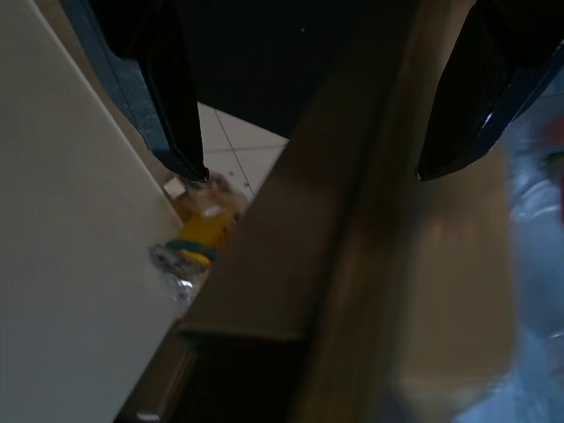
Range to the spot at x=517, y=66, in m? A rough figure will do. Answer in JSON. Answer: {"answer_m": 0.07}
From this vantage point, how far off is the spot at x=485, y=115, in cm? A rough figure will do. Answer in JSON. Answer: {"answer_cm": 8}
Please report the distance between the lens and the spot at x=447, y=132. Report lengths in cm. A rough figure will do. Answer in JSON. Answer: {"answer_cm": 9}
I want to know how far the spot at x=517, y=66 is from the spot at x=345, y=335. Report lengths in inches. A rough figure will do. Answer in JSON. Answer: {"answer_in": 3}
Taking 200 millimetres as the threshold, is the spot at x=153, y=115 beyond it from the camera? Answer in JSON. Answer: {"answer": false}
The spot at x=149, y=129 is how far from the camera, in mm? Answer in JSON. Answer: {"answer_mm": 83}
